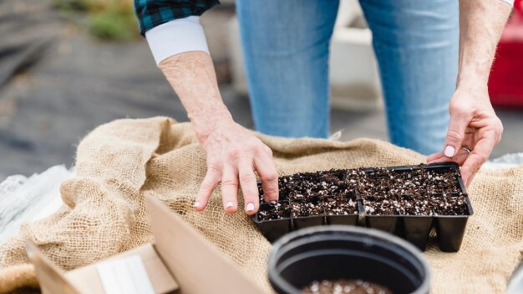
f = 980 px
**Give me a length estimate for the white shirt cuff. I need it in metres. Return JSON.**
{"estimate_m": 0.09}

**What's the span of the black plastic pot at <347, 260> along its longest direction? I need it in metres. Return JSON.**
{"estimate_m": 0.18}

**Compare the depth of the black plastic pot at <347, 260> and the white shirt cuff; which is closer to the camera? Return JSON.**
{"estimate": "black plastic pot"}

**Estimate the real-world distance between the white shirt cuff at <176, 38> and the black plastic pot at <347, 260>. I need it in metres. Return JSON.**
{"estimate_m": 0.60}

